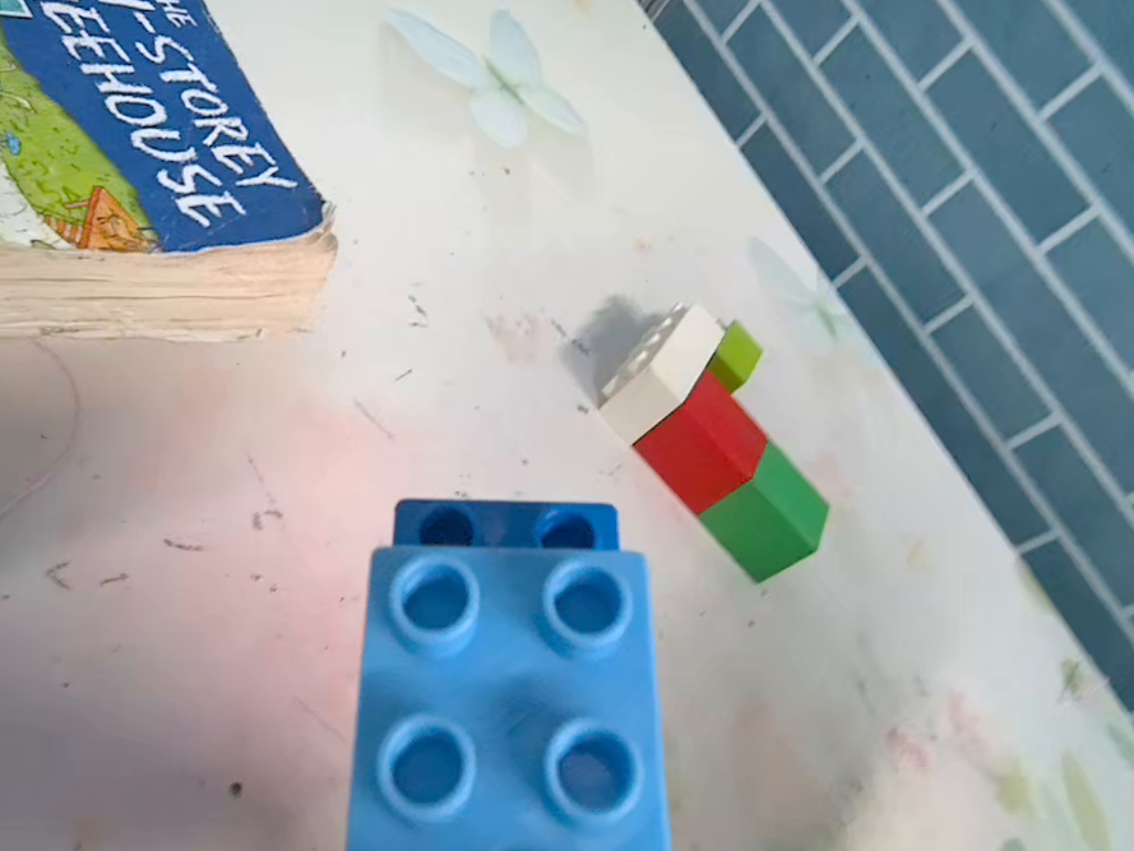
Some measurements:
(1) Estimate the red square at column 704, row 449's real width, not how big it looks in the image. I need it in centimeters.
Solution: 4.1 cm
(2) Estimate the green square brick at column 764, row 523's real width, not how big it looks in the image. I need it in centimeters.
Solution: 4.1 cm
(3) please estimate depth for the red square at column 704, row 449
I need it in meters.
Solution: 0.336 m
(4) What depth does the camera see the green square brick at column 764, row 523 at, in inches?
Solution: 13.4 in
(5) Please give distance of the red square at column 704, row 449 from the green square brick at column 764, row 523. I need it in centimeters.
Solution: 3.7 cm
